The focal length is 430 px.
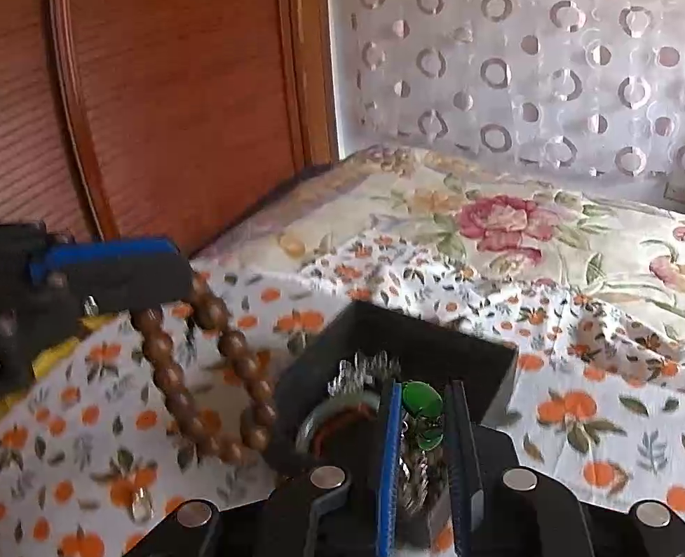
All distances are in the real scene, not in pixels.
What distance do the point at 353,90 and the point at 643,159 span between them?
1512 mm

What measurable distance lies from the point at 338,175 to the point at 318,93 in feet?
3.599

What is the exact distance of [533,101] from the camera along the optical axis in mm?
1696

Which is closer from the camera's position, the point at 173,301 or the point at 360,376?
the point at 173,301

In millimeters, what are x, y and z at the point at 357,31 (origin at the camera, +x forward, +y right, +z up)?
(1982, 26, 1276)

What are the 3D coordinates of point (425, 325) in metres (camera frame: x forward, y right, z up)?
(0.287, 0.055, -0.032)

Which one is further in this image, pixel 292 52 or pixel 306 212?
pixel 292 52

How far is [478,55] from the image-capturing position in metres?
1.729

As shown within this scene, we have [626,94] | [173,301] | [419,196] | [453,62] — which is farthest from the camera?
[453,62]

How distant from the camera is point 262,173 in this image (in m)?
1.267

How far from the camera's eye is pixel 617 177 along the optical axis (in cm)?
164.2

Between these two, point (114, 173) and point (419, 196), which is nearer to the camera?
point (114, 173)

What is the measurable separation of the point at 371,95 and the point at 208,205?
137.2 centimetres

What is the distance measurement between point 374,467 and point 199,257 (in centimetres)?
95.7

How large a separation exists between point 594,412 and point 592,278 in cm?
65.8

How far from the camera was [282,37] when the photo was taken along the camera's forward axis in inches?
45.26

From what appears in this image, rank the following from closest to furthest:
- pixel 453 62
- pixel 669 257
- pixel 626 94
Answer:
1. pixel 669 257
2. pixel 626 94
3. pixel 453 62

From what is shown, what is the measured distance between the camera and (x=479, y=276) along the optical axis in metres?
0.858

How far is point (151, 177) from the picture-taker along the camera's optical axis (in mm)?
942

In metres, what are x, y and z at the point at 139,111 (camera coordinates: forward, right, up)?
(0.861, -0.481, 0.375)

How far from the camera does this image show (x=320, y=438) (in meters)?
0.279

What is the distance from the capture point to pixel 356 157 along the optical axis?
4.608 feet

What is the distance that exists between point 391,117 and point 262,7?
1205 millimetres
